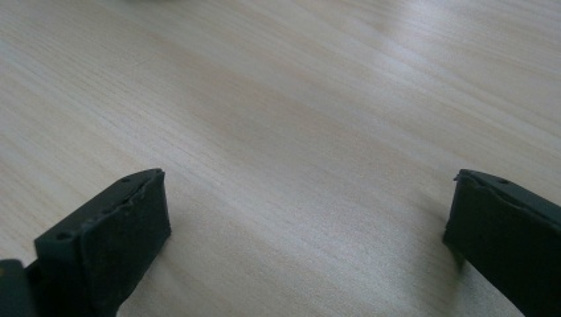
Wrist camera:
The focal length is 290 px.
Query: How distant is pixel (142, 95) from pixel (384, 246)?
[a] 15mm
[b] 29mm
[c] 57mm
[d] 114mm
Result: [d]
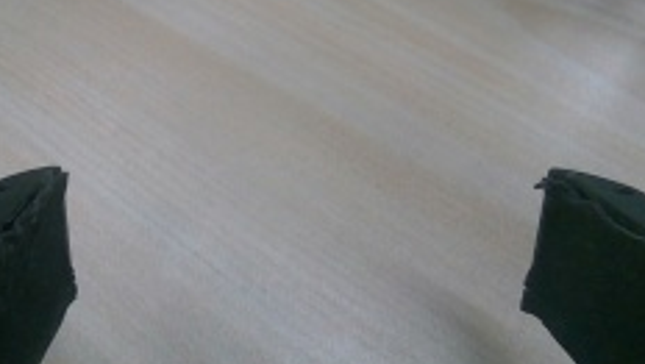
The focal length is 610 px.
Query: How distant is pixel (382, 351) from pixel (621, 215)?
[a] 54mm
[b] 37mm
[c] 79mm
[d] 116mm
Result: [a]
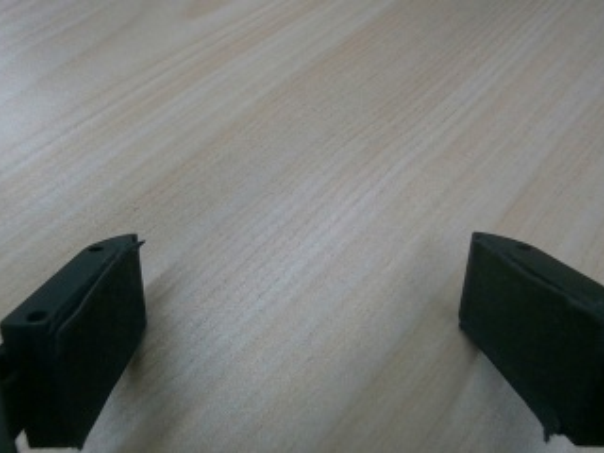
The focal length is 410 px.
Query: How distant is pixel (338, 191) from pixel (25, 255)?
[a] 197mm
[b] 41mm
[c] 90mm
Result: [c]
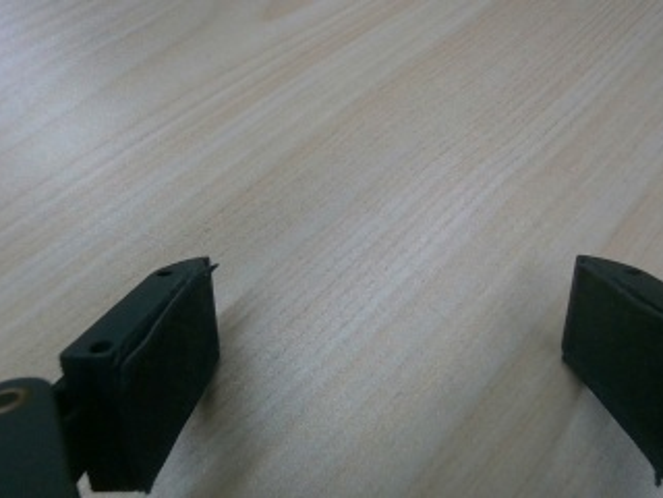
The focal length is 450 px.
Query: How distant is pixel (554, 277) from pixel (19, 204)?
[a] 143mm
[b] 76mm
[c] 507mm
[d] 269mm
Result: [a]
